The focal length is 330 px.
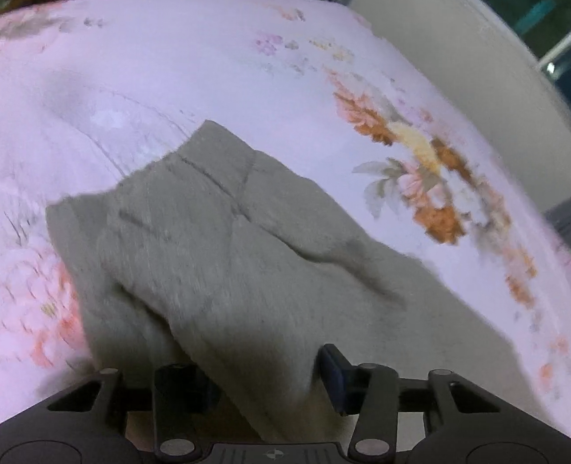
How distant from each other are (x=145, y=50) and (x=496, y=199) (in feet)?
2.347

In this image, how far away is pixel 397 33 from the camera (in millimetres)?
1516

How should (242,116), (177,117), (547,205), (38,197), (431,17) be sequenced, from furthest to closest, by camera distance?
(547,205) > (431,17) > (242,116) > (177,117) > (38,197)

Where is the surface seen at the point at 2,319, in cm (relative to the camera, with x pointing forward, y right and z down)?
(12.1, -14.5, 3.9)

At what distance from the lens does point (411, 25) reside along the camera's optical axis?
1.459 metres

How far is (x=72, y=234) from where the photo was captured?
149 millimetres

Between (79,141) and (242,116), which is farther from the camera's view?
(242,116)

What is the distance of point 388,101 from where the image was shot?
0.566 m

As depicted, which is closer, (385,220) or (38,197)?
(38,197)

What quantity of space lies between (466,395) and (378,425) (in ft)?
0.101

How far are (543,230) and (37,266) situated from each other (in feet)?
4.095

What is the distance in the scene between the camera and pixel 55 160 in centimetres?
18.0

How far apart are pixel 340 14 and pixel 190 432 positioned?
1.059m

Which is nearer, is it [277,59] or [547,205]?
[277,59]

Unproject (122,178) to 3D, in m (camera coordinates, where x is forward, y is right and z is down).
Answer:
(0.201, -0.107, -0.038)

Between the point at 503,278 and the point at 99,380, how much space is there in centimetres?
54.0

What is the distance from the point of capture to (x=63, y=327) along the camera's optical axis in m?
0.139

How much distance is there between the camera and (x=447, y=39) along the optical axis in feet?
4.639

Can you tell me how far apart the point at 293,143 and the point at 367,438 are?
29.3 centimetres

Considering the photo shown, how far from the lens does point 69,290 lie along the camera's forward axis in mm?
150

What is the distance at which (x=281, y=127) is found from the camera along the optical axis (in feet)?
1.071

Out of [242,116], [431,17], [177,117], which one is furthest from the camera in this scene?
[431,17]

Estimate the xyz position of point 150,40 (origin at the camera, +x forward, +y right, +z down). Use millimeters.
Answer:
(299, -142, -213)
